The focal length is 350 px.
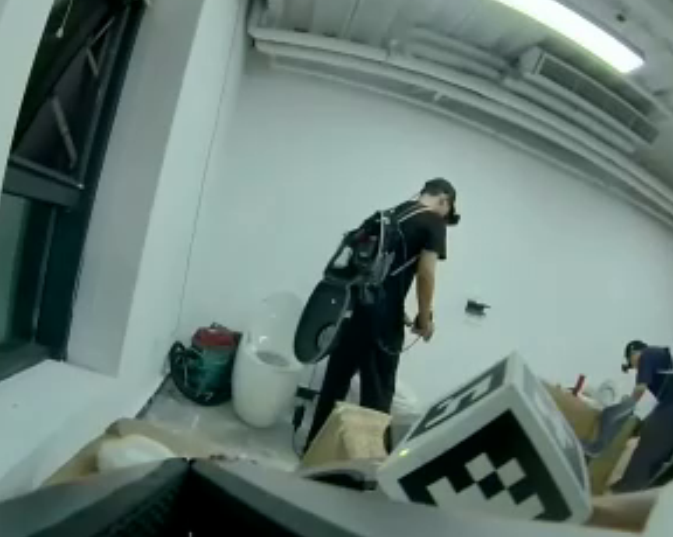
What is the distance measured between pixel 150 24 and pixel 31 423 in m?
1.45

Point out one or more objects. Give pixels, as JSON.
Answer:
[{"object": "person", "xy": [389, 300]}]

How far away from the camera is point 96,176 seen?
3.376ft

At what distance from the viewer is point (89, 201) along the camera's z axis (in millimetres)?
1027

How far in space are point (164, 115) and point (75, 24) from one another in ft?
1.59

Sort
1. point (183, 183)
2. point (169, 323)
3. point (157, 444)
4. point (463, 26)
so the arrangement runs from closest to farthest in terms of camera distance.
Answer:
point (157, 444) → point (183, 183) → point (169, 323) → point (463, 26)

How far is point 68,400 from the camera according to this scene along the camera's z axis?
817 millimetres

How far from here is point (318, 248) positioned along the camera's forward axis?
9.098 ft

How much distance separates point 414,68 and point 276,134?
110.0cm

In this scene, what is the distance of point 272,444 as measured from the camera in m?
2.04

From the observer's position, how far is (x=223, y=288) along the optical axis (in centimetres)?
259.6

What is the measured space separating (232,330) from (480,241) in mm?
2166

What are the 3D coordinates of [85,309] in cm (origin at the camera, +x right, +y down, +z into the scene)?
(-90.0, 14.4, 105.0)

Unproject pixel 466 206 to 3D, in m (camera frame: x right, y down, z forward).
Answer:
(1.081, -0.506, 3.065)

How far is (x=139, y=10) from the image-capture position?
3.401ft

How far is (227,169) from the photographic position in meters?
2.58

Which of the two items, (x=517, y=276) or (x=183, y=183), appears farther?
(x=517, y=276)

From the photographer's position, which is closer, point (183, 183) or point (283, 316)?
point (183, 183)
